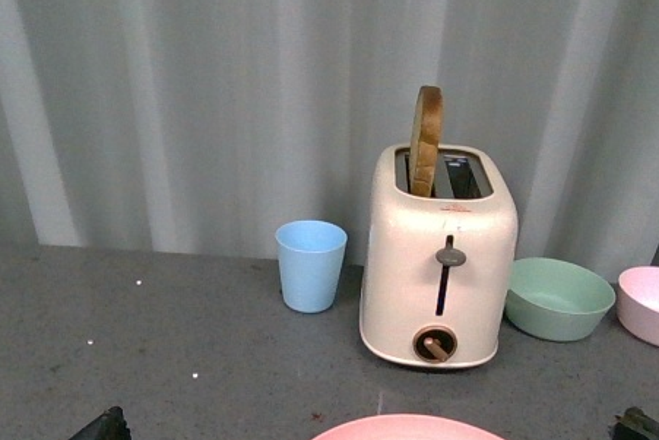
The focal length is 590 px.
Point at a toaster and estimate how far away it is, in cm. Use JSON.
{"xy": [440, 250], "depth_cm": 48.1}
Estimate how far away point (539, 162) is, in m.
0.654
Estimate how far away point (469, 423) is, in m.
0.513
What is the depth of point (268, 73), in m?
0.632
